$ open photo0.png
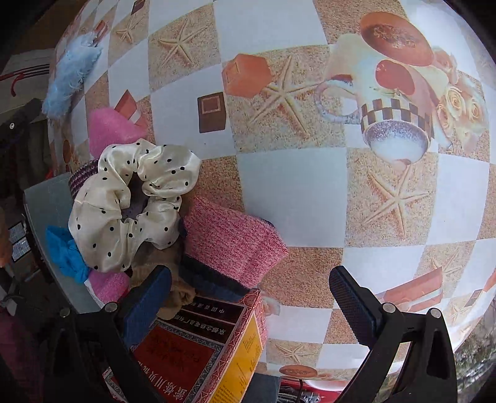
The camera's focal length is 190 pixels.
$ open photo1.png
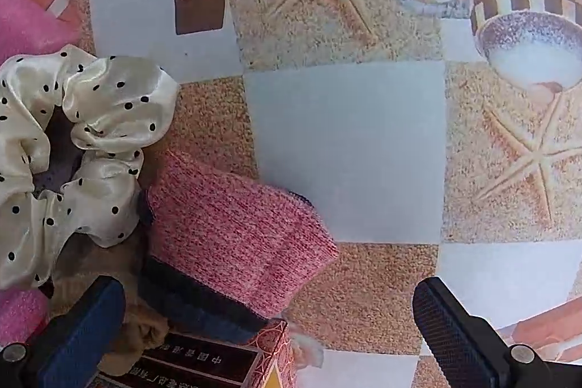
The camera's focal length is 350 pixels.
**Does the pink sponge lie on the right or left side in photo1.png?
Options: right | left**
left

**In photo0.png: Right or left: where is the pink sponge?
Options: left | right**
left

